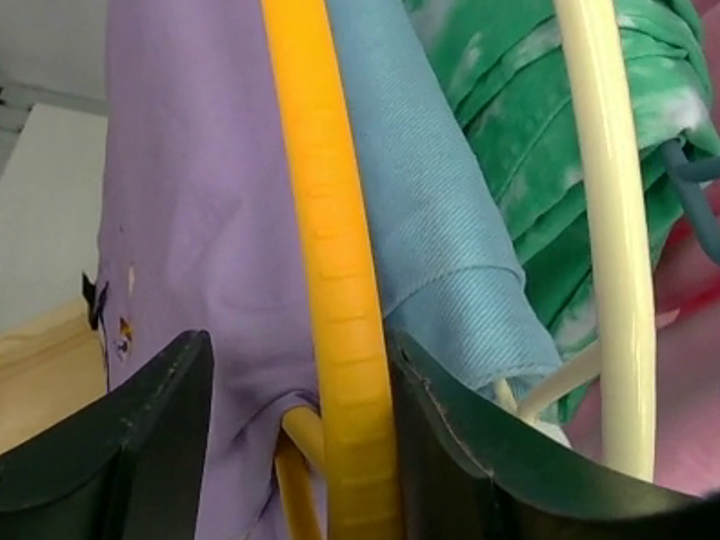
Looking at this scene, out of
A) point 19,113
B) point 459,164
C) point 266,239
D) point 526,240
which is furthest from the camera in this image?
point 19,113

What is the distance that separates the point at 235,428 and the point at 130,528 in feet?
0.26

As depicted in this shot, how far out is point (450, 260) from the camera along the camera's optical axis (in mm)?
205

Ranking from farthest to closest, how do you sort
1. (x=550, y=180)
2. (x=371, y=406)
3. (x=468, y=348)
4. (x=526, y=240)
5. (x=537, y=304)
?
(x=537, y=304) → (x=526, y=240) → (x=550, y=180) → (x=468, y=348) → (x=371, y=406)

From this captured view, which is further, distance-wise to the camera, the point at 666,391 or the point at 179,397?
the point at 666,391

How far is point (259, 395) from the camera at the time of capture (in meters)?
0.16

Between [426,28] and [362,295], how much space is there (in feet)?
0.84

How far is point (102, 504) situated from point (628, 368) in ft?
0.34

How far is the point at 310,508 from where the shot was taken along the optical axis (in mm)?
146

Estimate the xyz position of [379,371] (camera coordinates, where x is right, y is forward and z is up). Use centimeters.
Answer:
(0.3, 10.8, -1.5)

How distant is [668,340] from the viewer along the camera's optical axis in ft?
1.03

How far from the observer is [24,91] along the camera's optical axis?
687 mm

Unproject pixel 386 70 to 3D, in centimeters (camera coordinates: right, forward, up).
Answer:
(0.8, 23.6, 6.6)

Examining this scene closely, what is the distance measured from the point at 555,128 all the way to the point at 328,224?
0.16m

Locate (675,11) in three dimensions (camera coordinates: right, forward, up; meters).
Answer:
(0.109, 0.256, 0.090)

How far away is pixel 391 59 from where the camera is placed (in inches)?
9.39

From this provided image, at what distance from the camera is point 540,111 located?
0.26m

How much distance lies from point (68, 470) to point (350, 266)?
0.167 ft

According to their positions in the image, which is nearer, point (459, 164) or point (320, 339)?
point (320, 339)

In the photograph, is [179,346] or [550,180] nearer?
[179,346]

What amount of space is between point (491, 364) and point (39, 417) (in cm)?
44.5

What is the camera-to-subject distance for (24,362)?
534mm

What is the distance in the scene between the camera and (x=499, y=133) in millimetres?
278
